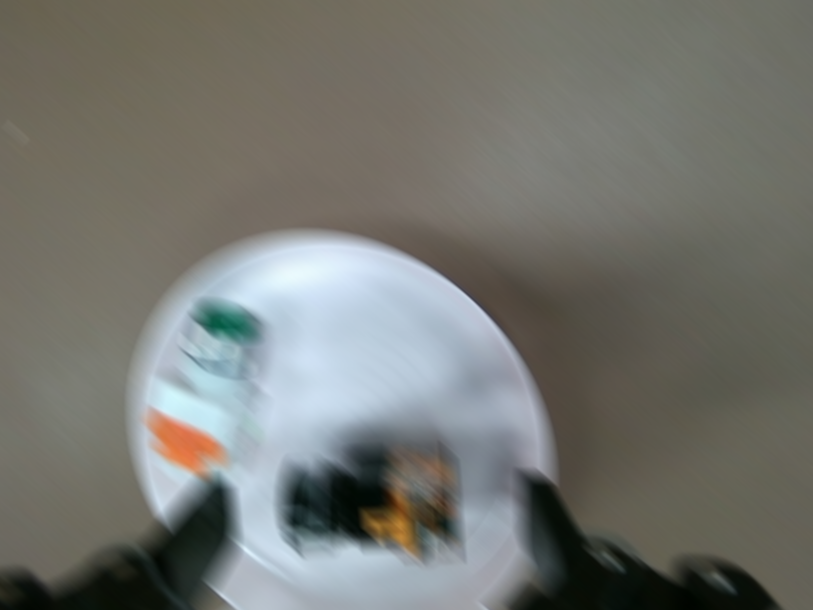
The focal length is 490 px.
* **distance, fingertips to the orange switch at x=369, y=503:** 0.032 m.
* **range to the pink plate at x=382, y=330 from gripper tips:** 0.069 m.
